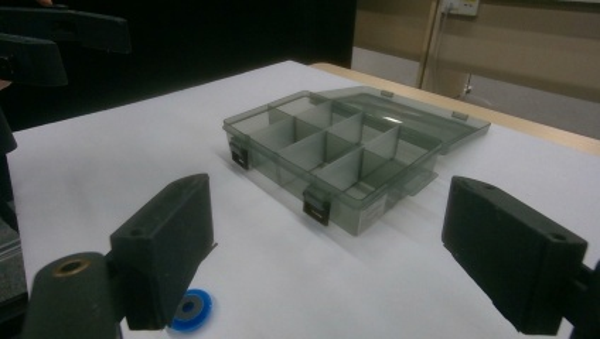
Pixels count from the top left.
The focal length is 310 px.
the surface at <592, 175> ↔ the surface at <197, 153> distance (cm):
42.8
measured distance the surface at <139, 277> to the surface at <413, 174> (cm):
23.4
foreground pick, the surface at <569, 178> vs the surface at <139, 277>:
surface at <139, 277>
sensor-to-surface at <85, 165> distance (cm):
34.9
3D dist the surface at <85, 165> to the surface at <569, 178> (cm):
52.2
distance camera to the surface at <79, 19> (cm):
22.8
